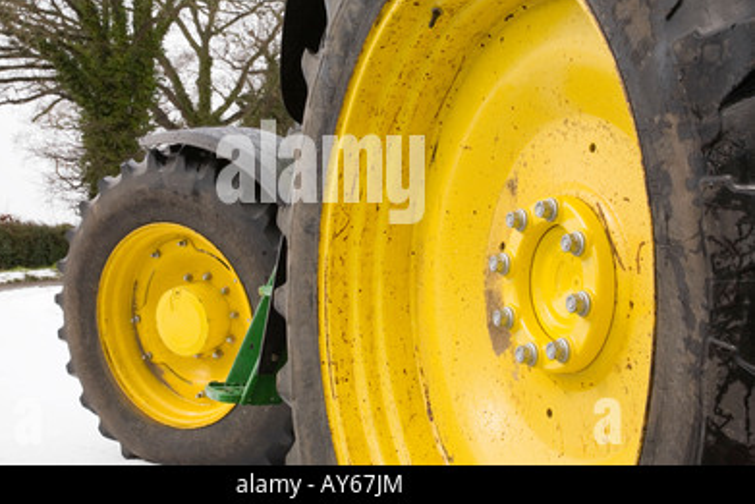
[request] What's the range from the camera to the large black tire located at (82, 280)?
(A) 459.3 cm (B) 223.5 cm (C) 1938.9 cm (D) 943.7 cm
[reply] A
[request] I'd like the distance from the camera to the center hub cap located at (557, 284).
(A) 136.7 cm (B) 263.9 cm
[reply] B
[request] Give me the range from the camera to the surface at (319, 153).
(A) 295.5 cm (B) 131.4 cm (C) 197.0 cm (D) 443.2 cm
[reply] A
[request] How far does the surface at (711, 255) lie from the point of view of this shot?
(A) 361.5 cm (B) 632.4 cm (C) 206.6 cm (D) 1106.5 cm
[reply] C
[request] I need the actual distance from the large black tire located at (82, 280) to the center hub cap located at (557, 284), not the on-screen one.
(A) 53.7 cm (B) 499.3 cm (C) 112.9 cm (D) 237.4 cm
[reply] D
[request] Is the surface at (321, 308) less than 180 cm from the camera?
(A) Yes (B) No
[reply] B
